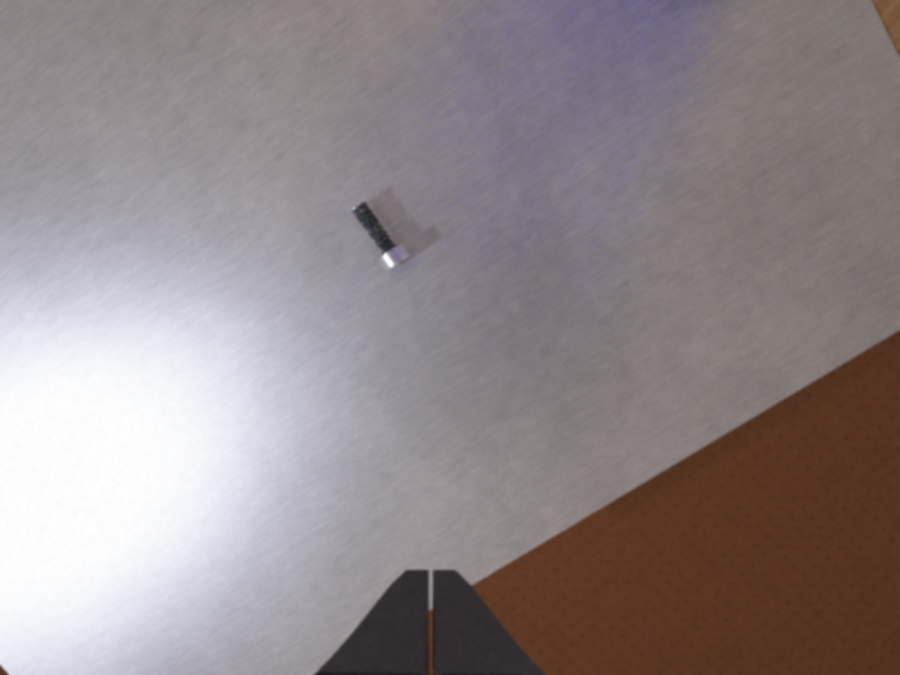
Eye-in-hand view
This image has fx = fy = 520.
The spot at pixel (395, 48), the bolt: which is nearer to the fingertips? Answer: The bolt
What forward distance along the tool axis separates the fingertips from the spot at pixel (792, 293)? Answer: 187 mm
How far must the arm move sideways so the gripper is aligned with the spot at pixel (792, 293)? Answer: Right by 205 mm
